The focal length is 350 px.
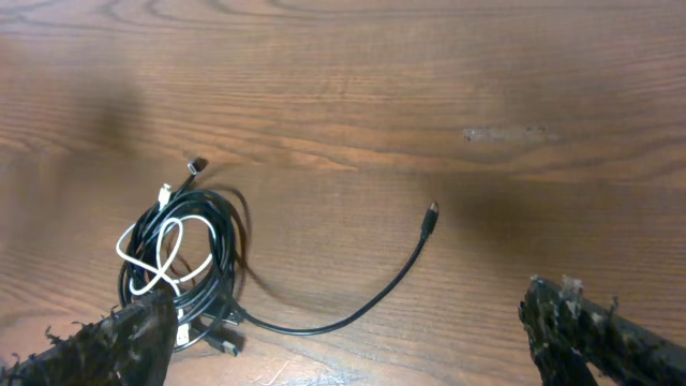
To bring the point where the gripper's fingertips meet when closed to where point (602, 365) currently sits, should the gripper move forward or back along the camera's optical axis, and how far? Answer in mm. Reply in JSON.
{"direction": "back", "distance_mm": 31}

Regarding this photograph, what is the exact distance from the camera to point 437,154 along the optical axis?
0.333 meters

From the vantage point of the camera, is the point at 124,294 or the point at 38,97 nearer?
the point at 124,294

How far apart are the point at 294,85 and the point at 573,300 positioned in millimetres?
373

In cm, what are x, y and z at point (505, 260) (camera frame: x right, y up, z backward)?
(13.7, -5.7, -28.7)

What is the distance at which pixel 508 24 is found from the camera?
367 millimetres

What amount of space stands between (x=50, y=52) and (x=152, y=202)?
1.178 ft

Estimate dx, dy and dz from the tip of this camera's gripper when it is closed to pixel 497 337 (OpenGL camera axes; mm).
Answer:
(123, -78, -174)

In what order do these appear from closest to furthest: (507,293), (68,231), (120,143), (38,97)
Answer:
1. (507,293)
2. (68,231)
3. (120,143)
4. (38,97)

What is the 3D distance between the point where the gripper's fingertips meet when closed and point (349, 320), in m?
0.216

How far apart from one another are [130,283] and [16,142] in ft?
1.046

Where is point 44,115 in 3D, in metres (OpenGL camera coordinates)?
(-0.413, 0.107, -0.482)

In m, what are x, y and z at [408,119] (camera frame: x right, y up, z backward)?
(0.070, 0.073, -0.353)

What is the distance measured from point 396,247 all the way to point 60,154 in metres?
0.445

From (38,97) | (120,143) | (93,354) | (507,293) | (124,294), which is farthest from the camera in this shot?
(38,97)

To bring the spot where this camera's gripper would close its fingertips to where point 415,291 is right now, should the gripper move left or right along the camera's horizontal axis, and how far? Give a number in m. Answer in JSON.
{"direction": "right", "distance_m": 0.064}

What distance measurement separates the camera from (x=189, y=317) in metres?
0.309

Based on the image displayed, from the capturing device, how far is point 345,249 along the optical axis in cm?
32.0

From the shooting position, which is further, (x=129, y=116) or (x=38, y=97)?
(x=38, y=97)

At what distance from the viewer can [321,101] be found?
386mm

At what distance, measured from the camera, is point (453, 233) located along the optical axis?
11.97 inches

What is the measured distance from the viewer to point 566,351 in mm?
71

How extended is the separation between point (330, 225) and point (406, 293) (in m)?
0.092

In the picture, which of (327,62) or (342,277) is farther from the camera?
(327,62)

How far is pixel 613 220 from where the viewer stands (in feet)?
0.916

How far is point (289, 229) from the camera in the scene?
0.339m

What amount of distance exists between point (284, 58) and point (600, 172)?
348mm
